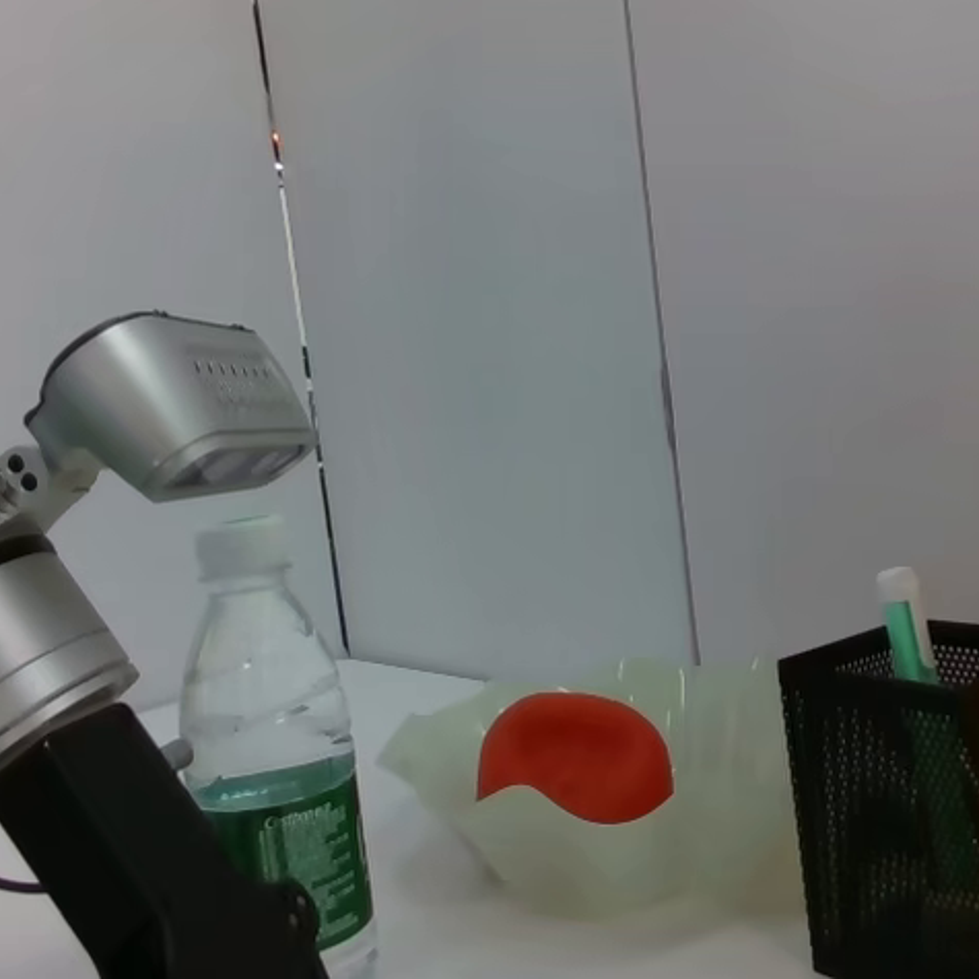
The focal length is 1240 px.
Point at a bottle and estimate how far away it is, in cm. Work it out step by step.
Pixel: (273, 773)
Opposite edges: (193, 761), (352, 742)
Apparent size = sqrt((352 - 193)^2 + (761 - 742)^2) = 160 px
Physical size ≈ 5.5 cm
Depth = focal length * physical size / apparent size = 1240 * 5.5 / 160 = 42.6 cm
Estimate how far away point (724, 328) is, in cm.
68.9
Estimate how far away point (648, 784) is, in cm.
53.2
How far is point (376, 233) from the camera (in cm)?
92.1
